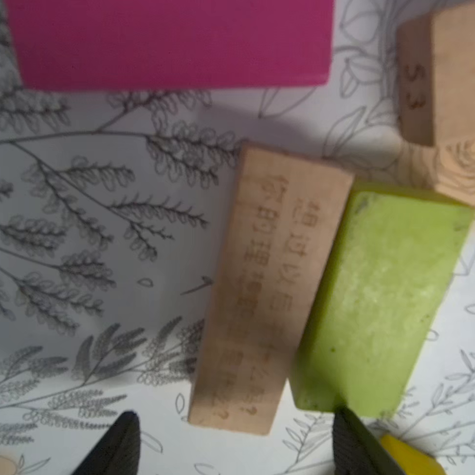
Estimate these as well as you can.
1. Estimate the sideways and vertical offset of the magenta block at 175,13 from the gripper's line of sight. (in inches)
Depth aside, aligning with the magenta block at 175,13 needs a move of 0 inches left and 4 inches up.
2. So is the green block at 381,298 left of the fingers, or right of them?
To bring the tool in line with the green block at 381,298, nudge it right.
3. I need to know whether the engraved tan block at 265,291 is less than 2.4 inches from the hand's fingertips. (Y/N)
Y
